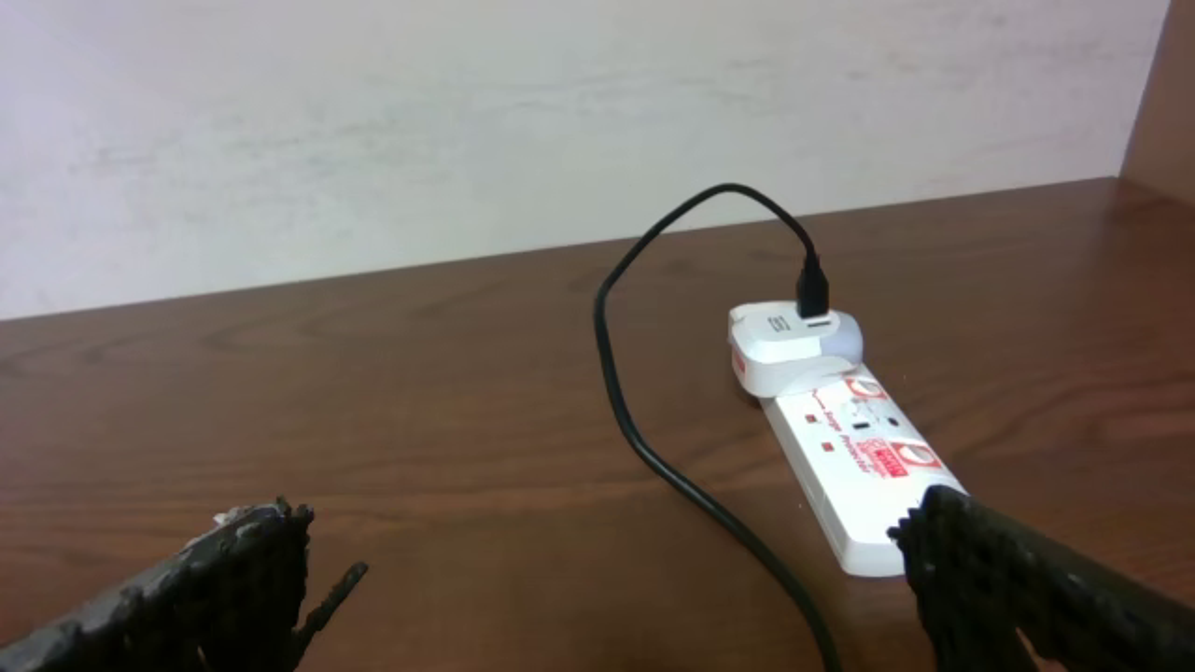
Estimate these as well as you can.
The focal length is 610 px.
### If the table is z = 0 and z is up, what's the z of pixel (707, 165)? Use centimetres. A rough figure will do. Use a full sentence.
Pixel (707, 165) is 6 cm above the table.

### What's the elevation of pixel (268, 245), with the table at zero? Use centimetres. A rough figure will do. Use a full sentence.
Pixel (268, 245) is 4 cm above the table.

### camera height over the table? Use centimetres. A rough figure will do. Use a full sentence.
The lens's height over the table is 25 cm.

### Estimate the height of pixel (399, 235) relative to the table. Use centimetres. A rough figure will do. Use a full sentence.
Pixel (399, 235) is 4 cm above the table.

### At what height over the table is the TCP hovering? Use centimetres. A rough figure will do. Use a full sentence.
To bring its tips level with the table, the hand must descend 17 cm.

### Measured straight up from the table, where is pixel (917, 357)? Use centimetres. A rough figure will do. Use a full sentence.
Measured up from the table, pixel (917, 357) is at 0 cm.

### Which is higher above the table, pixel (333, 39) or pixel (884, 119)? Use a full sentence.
The one that's higher is pixel (333, 39).

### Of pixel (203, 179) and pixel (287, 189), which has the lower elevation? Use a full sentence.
The one that's lower is pixel (287, 189).

